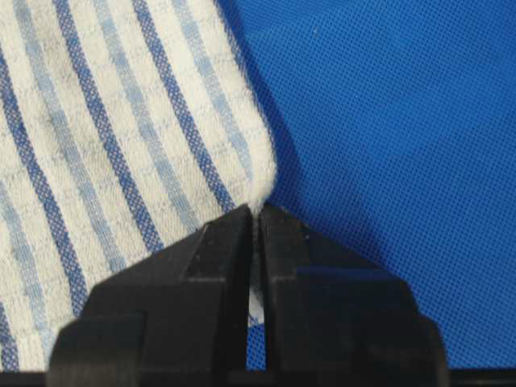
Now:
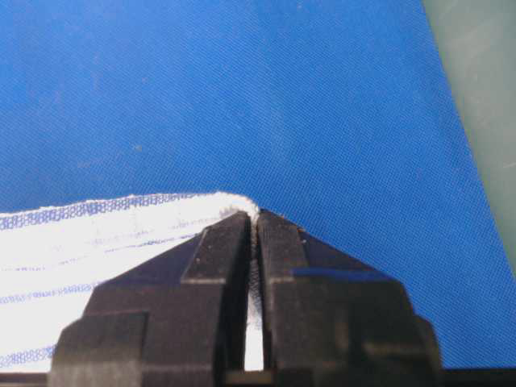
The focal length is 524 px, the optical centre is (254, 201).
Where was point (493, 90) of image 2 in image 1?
out of view
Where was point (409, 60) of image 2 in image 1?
out of view
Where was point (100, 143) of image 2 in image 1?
out of view
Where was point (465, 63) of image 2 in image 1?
out of view
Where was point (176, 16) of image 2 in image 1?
out of view
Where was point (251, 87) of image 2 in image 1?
out of view
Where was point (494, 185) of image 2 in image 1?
out of view
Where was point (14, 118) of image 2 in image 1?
out of view
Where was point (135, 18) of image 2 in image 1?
out of view
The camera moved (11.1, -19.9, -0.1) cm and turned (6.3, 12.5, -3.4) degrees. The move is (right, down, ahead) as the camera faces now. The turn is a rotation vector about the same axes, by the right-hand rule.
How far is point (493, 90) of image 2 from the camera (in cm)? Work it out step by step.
Same point in image 1: out of view, so can't triangulate
Depth by eye ≈ 27.5 cm
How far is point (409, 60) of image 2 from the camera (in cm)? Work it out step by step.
Same point in image 1: out of view, so can't triangulate
Depth by eye ≈ 27.9 cm
